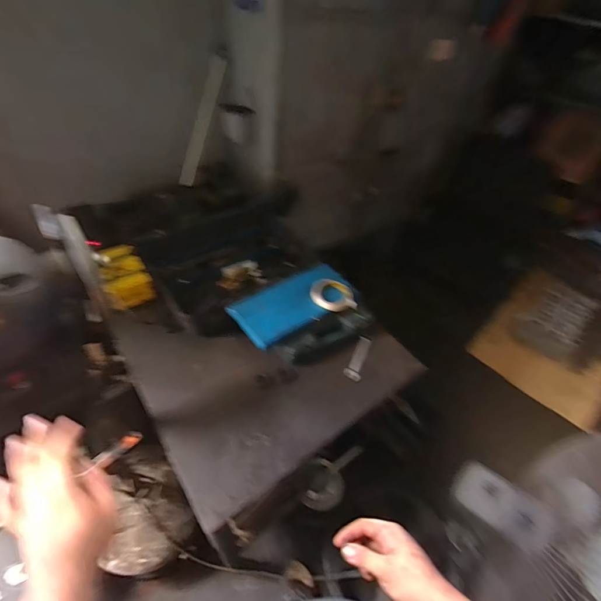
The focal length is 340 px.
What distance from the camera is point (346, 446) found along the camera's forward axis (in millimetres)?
1369

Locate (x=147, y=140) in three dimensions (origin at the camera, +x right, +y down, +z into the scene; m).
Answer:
(-0.517, -0.543, 1.137)

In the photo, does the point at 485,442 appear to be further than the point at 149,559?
Yes

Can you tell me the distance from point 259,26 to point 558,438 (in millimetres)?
2010

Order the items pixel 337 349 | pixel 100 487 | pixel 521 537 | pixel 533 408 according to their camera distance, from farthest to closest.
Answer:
pixel 533 408 > pixel 337 349 > pixel 521 537 > pixel 100 487

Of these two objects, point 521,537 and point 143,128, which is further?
point 143,128

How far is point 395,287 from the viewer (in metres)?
2.12

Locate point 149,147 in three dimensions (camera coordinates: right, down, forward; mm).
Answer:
(-514, -522, 1143)

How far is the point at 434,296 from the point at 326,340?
1.36 meters

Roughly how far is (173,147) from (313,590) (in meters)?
1.62

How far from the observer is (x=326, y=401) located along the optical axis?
79.8 cm

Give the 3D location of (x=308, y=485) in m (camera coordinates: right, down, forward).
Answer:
(0.031, 0.681, 1.238)

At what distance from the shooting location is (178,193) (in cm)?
119.1

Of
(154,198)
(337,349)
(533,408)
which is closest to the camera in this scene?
(337,349)

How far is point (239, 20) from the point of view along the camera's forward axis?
39.55 inches

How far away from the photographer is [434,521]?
1.26 metres

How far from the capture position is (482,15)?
4.307ft

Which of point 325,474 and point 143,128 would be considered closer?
point 143,128

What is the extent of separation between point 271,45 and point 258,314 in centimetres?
77.5

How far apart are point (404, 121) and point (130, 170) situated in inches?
57.91

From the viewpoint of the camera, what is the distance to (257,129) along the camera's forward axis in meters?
1.12

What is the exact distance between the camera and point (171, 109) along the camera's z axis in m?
1.12

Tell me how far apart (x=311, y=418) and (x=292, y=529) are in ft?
2.42
